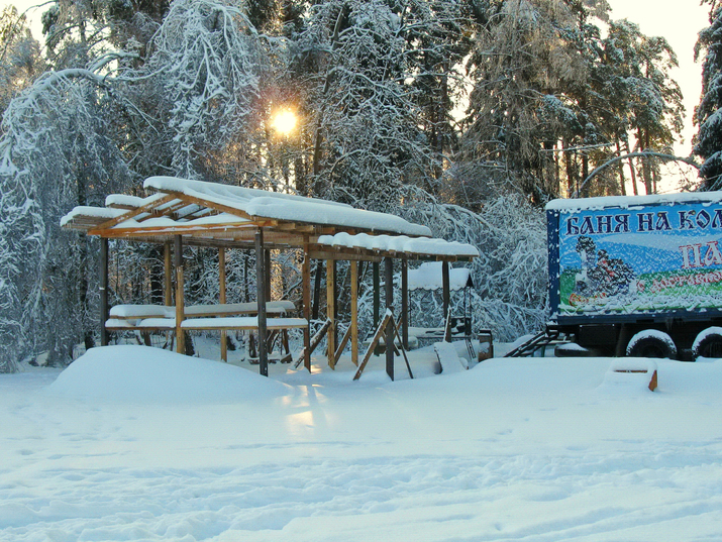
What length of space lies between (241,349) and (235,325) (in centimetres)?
828

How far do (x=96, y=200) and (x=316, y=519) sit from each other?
42.1 feet

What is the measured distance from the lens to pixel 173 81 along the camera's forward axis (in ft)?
53.8

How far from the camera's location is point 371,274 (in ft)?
68.9

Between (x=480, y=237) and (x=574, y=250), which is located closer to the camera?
(x=574, y=250)

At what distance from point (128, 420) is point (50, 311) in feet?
24.7

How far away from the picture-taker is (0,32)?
61.9ft

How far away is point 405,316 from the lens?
580 inches

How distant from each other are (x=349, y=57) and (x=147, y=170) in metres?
5.84

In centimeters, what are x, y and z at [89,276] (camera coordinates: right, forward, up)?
(-570, 1671, -10)

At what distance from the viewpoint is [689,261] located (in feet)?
43.8

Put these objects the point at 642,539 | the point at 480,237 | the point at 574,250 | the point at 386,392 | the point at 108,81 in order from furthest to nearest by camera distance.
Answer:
the point at 480,237, the point at 108,81, the point at 574,250, the point at 386,392, the point at 642,539

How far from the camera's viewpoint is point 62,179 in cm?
1511

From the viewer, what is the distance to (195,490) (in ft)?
18.2

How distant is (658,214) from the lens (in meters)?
13.5

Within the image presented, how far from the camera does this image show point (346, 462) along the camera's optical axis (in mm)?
6494

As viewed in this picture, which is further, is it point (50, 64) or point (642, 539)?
point (50, 64)

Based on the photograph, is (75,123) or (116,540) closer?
(116,540)

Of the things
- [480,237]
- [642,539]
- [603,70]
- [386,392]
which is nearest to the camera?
[642,539]

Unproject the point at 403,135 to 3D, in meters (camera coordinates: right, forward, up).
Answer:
(1.05, 19.73, 3.36)

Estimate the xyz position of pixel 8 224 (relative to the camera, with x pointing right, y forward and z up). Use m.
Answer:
(-6.31, 14.18, 0.83)

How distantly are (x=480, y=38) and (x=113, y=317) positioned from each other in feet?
53.3

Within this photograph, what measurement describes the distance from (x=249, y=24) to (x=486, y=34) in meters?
9.73
